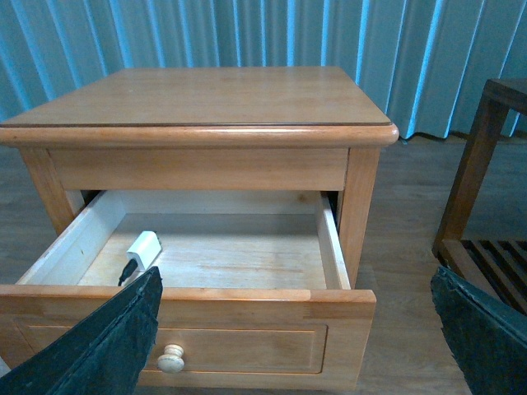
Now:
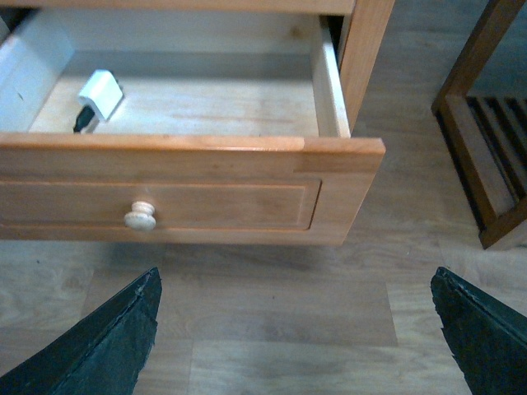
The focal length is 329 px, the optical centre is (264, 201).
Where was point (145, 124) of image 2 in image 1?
[177, 274]
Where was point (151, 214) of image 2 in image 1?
[181, 356]
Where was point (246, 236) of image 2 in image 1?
[263, 380]
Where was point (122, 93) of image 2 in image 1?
[160, 247]
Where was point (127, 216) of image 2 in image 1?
[160, 358]
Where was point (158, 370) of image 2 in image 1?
out of view
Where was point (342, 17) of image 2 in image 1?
[337, 191]
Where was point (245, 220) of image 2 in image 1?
[263, 362]
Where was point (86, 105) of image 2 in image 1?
[132, 259]
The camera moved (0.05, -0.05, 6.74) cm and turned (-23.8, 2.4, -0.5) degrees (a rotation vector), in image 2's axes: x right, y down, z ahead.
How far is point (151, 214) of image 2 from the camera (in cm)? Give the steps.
Same point in image 1: (181, 356)
Lens distortion: small
Without the rotation = (181, 356) rotated by (23.8, -2.4, 0.5) degrees = (174, 209)
Disparity in x = 174 − 151 = 23 px
Pixels from centre = 174 − 264 = -90 px
Depth = (focal length × move right − pixels from centre × move ahead) / disparity = (329 × 0.05 − (-90) × 6.74) / 23 = (16.45 − (-606.6)) / 23 = 623.05 / 23 = 27.1 cm
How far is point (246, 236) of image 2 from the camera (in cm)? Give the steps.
Same point in image 1: (263, 380)
Lens distortion: small
Without the rotation = (263, 380) rotated by (23.8, -2.4, 0.5) degrees = (249, 228)
Disparity in y = 228 − 236 = -8 px, too small to triangulate
Depth ≈ 31.8 cm
